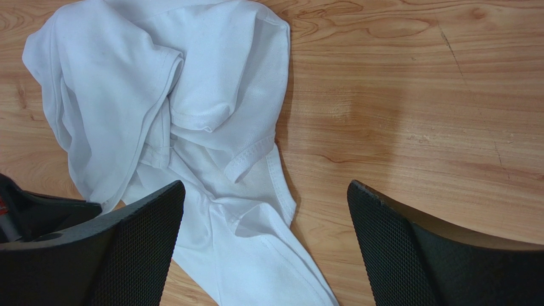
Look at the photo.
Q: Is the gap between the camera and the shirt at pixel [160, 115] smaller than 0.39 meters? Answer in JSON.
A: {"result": true}
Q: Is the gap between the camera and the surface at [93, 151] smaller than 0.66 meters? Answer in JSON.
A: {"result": true}
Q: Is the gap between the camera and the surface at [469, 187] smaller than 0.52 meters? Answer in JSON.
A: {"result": true}
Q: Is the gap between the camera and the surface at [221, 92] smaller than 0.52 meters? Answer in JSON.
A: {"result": true}
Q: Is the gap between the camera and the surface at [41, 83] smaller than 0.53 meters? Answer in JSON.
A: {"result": true}
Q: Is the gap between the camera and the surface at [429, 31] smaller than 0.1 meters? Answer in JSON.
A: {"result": false}
